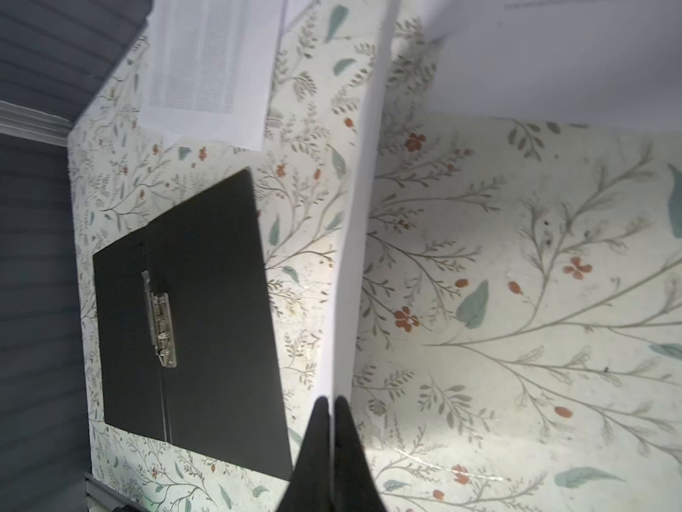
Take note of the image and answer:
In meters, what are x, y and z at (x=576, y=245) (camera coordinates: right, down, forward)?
(0.135, -0.006, 0.168)

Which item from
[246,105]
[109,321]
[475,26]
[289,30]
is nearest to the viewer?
[475,26]

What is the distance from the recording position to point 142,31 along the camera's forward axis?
442 millimetres

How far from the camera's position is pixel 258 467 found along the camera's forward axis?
12.42 inches

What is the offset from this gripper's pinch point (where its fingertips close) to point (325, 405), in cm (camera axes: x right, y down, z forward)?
(-0.1, -0.7, -0.9)

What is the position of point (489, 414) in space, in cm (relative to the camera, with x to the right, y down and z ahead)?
(9.8, 9.8, 19.5)

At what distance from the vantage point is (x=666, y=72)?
14.7cm

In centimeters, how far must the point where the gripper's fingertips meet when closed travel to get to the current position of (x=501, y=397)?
14.9

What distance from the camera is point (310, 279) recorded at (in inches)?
10.73

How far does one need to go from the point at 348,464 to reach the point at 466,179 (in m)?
0.182

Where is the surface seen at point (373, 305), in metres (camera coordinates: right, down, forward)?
(0.026, 0.038, 0.238)

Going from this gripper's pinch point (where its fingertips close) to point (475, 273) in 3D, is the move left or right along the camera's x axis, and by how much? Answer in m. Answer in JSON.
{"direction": "right", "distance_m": 0.094}

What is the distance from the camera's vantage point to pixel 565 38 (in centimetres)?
16.7

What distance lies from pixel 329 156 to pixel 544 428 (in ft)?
0.784

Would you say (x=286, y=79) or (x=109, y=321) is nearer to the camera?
(x=286, y=79)

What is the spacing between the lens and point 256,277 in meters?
0.310

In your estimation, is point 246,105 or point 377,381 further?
point 246,105

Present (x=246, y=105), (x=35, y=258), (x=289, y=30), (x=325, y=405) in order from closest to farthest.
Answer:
1. (x=325, y=405)
2. (x=289, y=30)
3. (x=246, y=105)
4. (x=35, y=258)

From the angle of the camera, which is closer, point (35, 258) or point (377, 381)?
point (377, 381)

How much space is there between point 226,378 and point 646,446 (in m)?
0.354

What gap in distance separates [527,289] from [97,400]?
761 millimetres

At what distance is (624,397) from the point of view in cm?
16.0

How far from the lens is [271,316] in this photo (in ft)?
0.987

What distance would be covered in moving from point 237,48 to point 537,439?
43.0 cm

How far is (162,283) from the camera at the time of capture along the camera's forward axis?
0.414 m

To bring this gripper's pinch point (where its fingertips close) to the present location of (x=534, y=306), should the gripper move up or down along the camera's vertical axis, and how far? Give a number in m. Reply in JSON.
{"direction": "up", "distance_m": 0.020}

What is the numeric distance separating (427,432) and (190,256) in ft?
1.085
